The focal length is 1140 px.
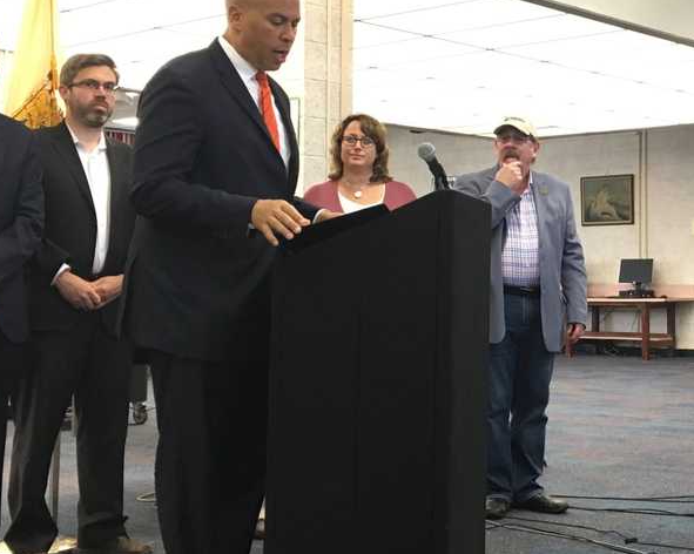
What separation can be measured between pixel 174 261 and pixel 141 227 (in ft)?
0.43

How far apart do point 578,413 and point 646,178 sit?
24.4 feet

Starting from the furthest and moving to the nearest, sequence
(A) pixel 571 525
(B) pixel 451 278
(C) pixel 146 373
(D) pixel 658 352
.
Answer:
(D) pixel 658 352
(C) pixel 146 373
(A) pixel 571 525
(B) pixel 451 278

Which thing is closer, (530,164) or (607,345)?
(530,164)

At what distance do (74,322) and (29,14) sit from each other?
1280mm

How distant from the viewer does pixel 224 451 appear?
2332mm

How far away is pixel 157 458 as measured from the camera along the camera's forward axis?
2.32m

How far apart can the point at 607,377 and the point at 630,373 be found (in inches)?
21.7

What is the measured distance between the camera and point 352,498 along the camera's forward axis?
200cm

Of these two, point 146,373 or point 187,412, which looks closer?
point 187,412

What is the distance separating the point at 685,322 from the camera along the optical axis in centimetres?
1447

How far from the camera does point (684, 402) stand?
29.4 ft

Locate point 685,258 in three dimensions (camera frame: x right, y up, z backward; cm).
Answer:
(428, 23, -1452)

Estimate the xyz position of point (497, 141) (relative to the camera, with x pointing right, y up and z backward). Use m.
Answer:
(0.56, 0.51, -4.29)

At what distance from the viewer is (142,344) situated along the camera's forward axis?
7.57 feet

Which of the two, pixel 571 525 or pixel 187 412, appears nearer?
pixel 187 412

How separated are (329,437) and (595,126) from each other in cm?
1256

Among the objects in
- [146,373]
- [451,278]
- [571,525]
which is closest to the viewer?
[451,278]

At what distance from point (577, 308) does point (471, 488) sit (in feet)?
9.03

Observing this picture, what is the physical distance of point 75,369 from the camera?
11.4ft

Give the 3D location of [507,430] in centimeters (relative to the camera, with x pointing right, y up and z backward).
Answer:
(63, -60, -449)

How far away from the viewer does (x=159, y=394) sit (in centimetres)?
235

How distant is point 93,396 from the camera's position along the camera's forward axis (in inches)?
141
